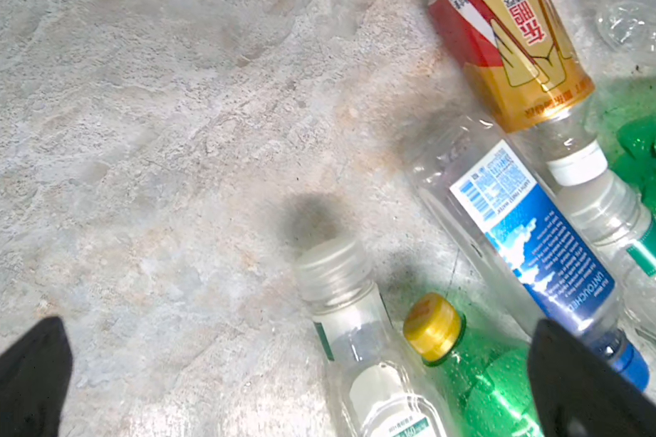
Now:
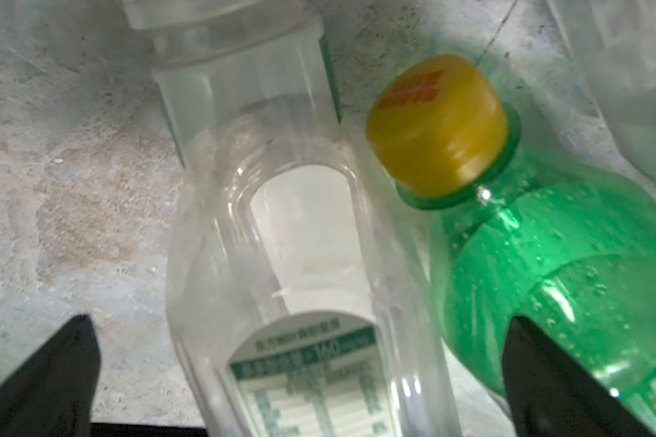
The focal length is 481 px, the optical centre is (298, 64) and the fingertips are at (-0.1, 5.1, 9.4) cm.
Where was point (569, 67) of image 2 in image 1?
[489, 289]
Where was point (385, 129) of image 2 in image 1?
[411, 331]
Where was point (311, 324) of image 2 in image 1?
[397, 422]
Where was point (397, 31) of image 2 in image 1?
[406, 284]
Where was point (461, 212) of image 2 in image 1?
[449, 367]
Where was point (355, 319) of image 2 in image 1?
[416, 417]
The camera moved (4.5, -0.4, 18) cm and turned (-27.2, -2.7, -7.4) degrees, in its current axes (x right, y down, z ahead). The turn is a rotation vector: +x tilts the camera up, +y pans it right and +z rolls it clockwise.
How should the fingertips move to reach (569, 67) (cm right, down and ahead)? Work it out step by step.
In image 1: (489, 289)
Lens distortion: small, but non-square pixels can throw off triangulation
Depth by eye ≈ 14.3 cm
Right of the camera = (x - centre x) × depth / focal length = (569 - 298) × 14.3 / 481 = 8.1 cm
Down from the camera = (y - centre y) × depth / focal length = (67 - 64) × 14.3 / 481 = 0.1 cm
From the fingertips = (right, down, depth) - fingertips = (8.1, 0.1, 14.3) - (-0.1, 5.1, 9.4) = (8.2, -5.0, 4.9) cm
Would closing now pinch that exact spot? no
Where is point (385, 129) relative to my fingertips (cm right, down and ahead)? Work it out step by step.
In image 1: (411, 331)
Lens distortion: small, but non-square pixels can throw off triangulation
Depth by eye ≈ 10.6 cm
Right of the camera = (x - centre x) × depth / focal length = (385 - 298) × 10.6 / 481 = 1.9 cm
Down from the camera = (y - centre y) × depth / focal length = (129 - 64) × 10.6 / 481 = 1.4 cm
From the fingertips = (right, down, depth) - fingertips = (1.9, 1.4, 10.6) - (-0.1, 5.1, 9.4) = (2.0, -3.7, 1.2) cm
Would closing now pinch that exact spot? no
